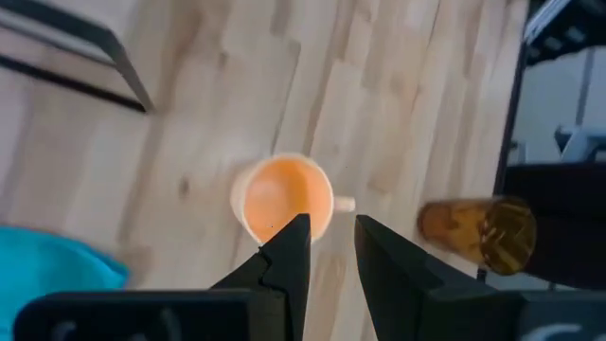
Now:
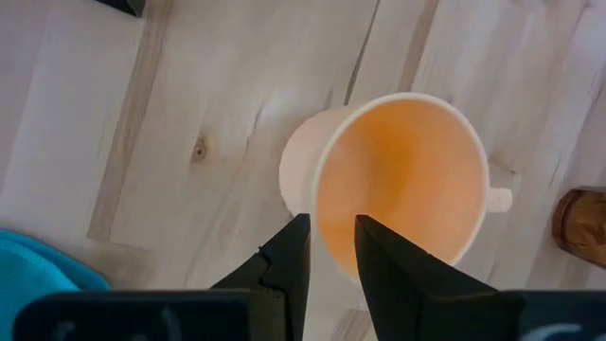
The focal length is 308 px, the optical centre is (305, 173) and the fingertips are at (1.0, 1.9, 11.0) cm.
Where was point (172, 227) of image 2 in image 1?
[167, 233]
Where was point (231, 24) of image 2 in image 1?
[201, 113]
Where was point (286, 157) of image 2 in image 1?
[234, 189]
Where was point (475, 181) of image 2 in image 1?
[328, 203]
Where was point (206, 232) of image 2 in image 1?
[189, 236]
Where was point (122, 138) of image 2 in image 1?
[137, 185]
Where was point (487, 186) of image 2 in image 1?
[332, 205]
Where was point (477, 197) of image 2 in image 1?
[327, 211]
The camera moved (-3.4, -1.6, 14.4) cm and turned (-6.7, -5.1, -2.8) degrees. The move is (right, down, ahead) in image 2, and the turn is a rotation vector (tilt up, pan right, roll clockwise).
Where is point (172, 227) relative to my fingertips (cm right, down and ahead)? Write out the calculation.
Same point in image 1: (167, 233)
Lens distortion: small
With the camera's turn undone = (167, 233) rotated by (6.7, 5.1, 2.8) degrees = (199, 189)
Parallax in y = 189 − 227 = -38 px
Pixels from centre = 189 − 173 = 16 px
Depth = (focal length × move down − pixels from centre × move ahead) ÷ parallax = (308 × (-1.6) − 16 × 14.4) ÷ (-38) = (-492.8 − 230.4) ÷ (-38) = -723.2 ÷ (-38) = 19.0 cm
Right of the camera = (x − centre x) × depth ÷ focal length = (172 − 305) × 19.0 ÷ 308 = -8.2 cm
Down from the camera = (y − centre y) × depth ÷ focal length = (227 − 173) × 19.0 ÷ 308 = 3.3 cm
Offset = (right, down, depth) − fingertips = (-8.2, 3.3, 19.0) − (1.0, 1.9, 11.0) = (-9.2, 1.4, 8.0) cm
Would the fingertips close on that exact spot? no
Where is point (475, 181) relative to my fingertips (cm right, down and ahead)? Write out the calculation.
Same point in image 1: (328, 203)
Lens distortion: small
With the camera's turn undone = (328, 203) rotated by (6.7, 5.1, 2.8) degrees = (355, 169)
Parallax in x = 355 − 475 = -120 px
Pixels from centre = 355 − 305 = 50 px
Depth = (focal length × move right − pixels from centre × move ahead) ÷ parallax = (308 × (-3.4) − 50 × 14.4) ÷ (-120) = (-1047.2 − 720) ÷ (-120) = -1767.2 ÷ (-120) = 14.7 cm
Right of the camera = (x − centre x) × depth ÷ focal length = (475 − 305) × 14.7 ÷ 308 = 8.1 cm
Down from the camera = (y − centre y) × depth ÷ focal length = (181 − 173) × 14.7 ÷ 308 = 0.4 cm
Offset = (right, down, depth) − fingertips = (8.1, 0.4, 14.7) − (1.0, 1.9, 11.0) = (7.1, -1.5, 3.7) cm
Would the fingertips close on that exact spot? no
